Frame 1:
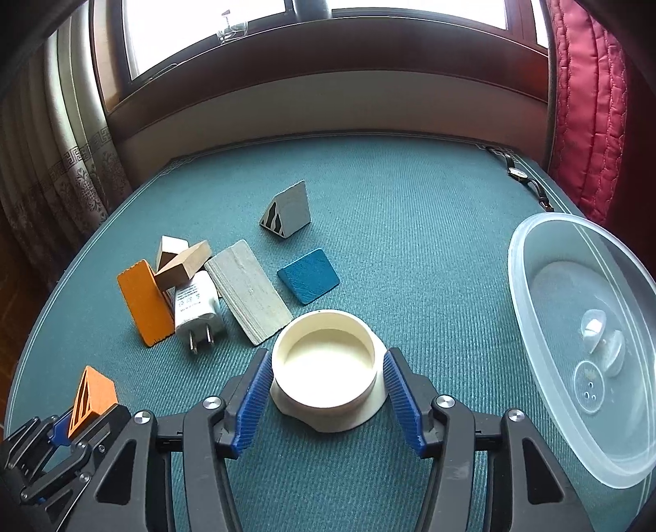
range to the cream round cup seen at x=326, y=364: 11.8 cm
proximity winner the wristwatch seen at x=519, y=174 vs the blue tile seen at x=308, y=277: The blue tile
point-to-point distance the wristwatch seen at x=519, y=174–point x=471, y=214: 15.9 cm
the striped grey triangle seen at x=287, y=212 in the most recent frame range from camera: 19.1 cm
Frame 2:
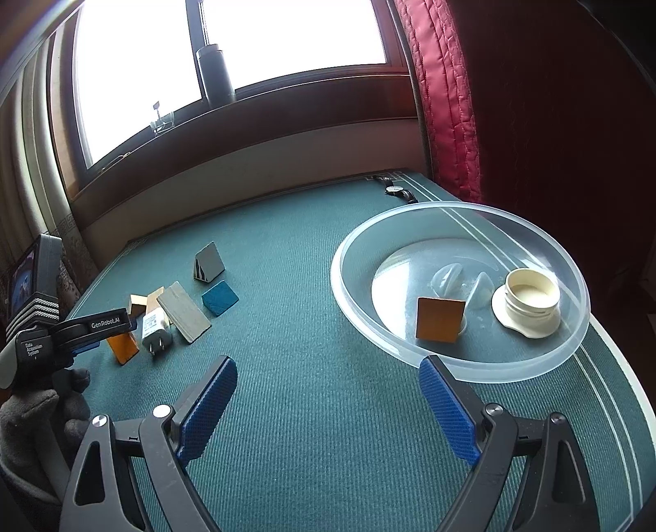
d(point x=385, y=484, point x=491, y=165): 39.7 cm
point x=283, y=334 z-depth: 20.1 cm
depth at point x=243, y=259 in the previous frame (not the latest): 14.3 cm
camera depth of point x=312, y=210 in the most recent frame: 40.1 cm
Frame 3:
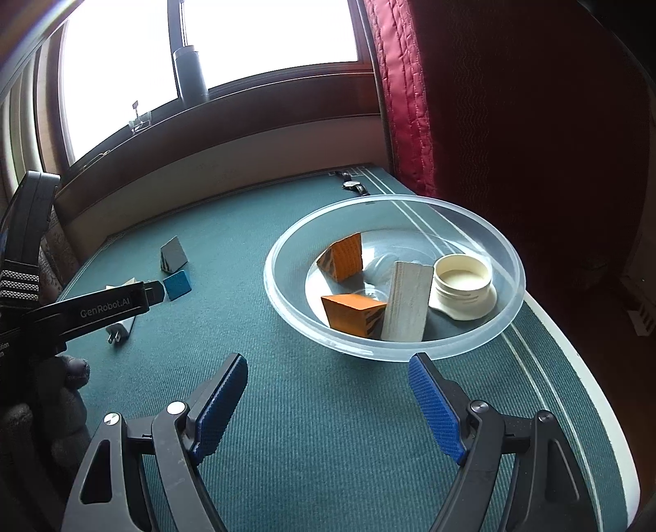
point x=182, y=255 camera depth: 30.1 cm
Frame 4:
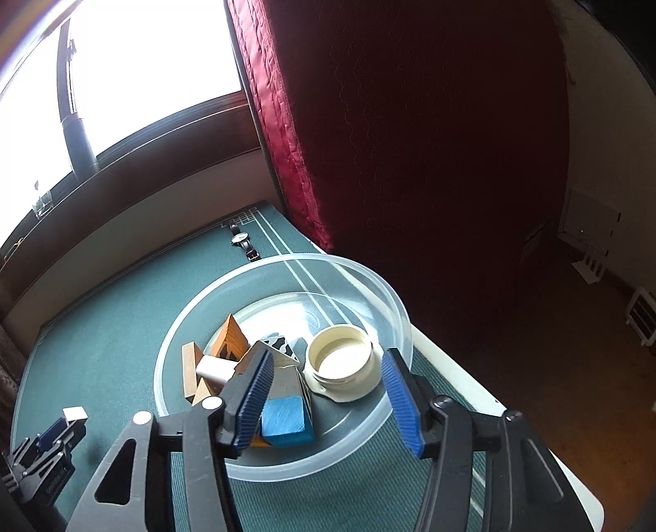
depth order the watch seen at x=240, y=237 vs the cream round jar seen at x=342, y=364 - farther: The watch
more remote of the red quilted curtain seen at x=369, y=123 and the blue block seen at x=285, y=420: The red quilted curtain
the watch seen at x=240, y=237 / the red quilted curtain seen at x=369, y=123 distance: 27.3 cm
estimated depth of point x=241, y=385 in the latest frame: 8.5 cm
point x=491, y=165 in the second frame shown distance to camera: 28.3 cm
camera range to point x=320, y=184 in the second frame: 50.9 cm
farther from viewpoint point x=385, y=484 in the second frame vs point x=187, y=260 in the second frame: Point x=187, y=260 in the second frame
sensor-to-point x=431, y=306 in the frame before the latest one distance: 18.9 cm
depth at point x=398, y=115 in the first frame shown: 36.8 cm
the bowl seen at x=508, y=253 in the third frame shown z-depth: 18.3 cm
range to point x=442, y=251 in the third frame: 24.9 cm
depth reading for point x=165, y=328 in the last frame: 27.3 cm
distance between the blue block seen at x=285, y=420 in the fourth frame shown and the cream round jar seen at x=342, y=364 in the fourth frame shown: 6.4 cm
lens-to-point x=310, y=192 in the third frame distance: 43.5 cm
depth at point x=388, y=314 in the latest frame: 20.3 cm
